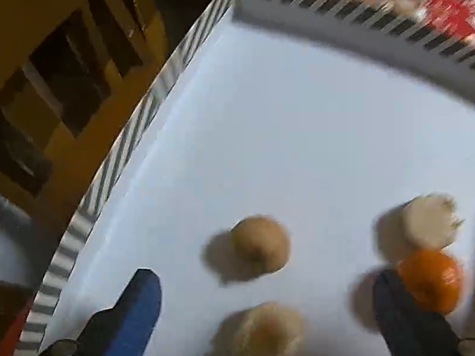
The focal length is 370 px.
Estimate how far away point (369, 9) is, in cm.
21.1
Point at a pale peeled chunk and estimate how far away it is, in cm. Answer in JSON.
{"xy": [417, 226], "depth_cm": 16.8}
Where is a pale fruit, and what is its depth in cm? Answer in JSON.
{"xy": [267, 334], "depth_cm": 14.9}
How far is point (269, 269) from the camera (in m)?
0.16
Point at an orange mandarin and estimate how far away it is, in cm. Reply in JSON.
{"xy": [430, 279], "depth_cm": 14.8}
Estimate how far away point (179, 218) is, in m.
0.19
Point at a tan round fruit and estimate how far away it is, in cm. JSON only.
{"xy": [260, 252], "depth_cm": 15.8}
